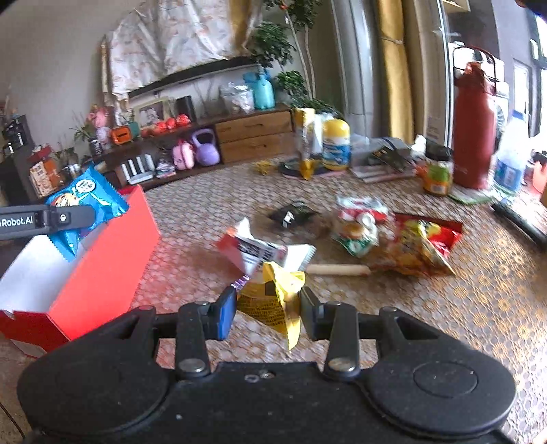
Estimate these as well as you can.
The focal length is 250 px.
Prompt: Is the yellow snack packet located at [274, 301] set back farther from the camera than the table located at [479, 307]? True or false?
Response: false

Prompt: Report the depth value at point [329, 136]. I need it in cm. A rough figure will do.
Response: ~48 cm

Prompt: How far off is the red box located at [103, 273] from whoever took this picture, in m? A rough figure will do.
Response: ~0.24 m

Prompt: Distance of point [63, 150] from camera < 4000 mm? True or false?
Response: true

